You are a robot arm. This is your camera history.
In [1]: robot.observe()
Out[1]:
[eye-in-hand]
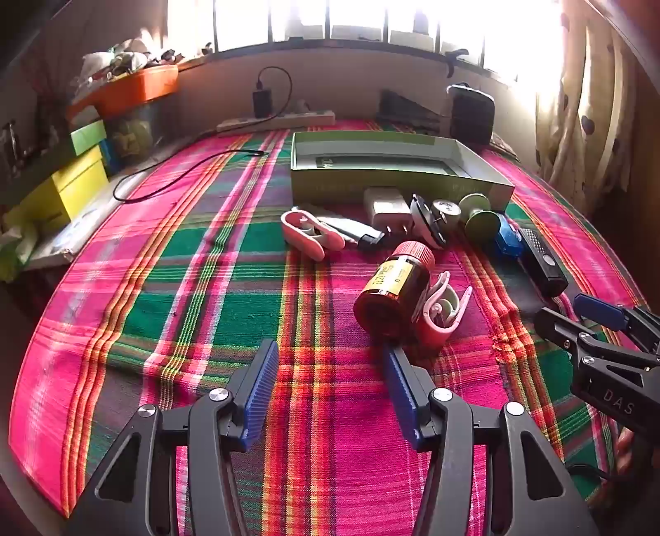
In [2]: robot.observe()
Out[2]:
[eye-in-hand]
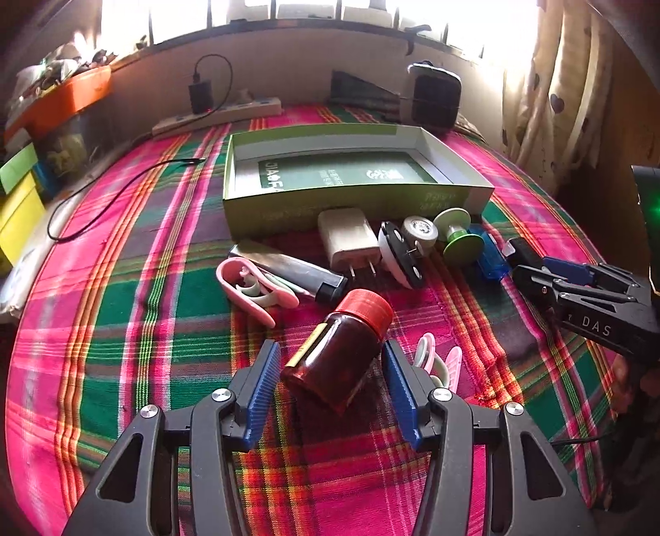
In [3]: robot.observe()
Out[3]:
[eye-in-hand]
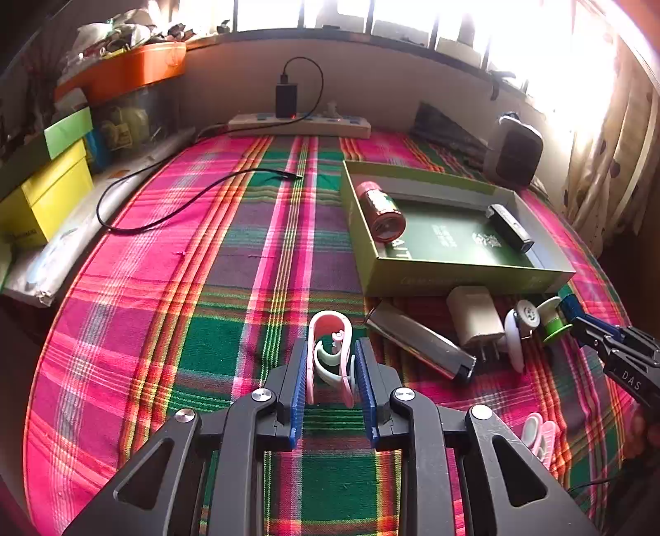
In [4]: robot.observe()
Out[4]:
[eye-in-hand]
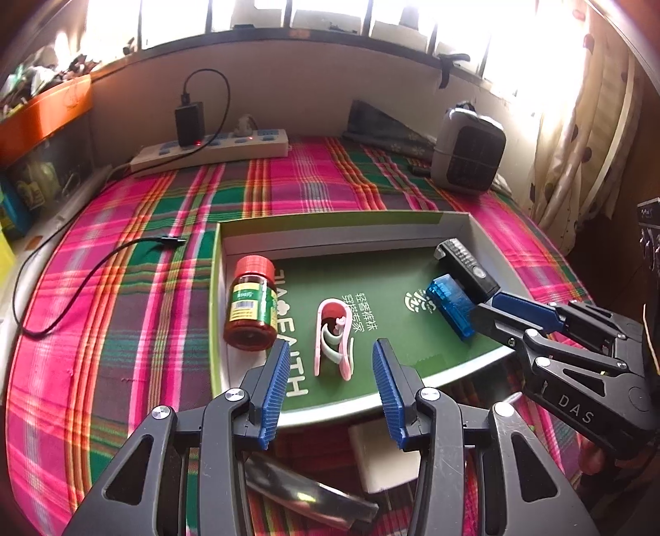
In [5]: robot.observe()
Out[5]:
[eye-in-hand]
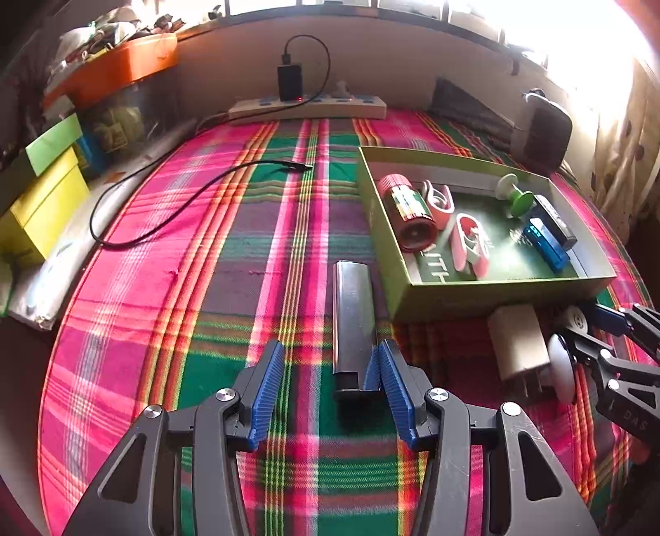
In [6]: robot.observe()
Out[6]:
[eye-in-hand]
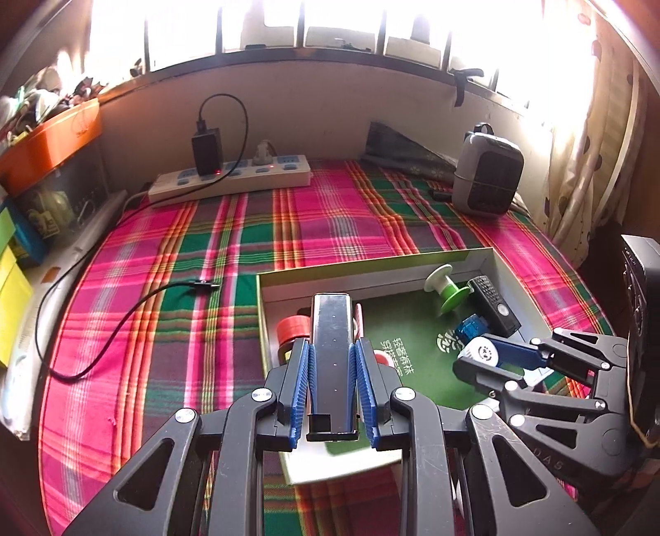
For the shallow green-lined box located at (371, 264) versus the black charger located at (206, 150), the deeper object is the black charger.
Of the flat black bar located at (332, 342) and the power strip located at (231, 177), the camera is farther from the power strip.
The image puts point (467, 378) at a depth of 145 millimetres.
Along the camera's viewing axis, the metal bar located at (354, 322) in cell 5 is 127 millimetres out.
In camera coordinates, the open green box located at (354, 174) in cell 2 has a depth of 243 millimetres.
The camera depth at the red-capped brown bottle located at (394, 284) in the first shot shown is 116 millimetres.
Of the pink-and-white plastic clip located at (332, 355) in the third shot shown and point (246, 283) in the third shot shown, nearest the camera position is the pink-and-white plastic clip located at (332, 355) in the third shot shown.
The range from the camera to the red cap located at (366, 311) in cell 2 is 114 millimetres.
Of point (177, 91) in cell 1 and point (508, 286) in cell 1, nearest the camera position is point (508, 286) in cell 1.
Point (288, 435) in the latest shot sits 66 millimetres from the camera.
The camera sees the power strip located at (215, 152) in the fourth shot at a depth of 310 millimetres.
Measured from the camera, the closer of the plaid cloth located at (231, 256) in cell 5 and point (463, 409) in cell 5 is point (463, 409) in cell 5.
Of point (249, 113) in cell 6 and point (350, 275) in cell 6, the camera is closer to point (350, 275) in cell 6.
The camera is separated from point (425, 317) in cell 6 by 211 millimetres.
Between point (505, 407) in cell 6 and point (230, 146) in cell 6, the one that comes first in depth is point (505, 407) in cell 6.
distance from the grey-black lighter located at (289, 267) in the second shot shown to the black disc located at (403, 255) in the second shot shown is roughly 68 millimetres
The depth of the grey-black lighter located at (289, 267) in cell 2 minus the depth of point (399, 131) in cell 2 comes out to -128 millimetres.
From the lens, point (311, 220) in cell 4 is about 197 millimetres away.
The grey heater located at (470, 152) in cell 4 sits 295 millimetres from the camera.
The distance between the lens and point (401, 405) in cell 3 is 73 millimetres.
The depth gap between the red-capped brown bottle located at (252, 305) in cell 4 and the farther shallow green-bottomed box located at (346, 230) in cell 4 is 76 millimetres.
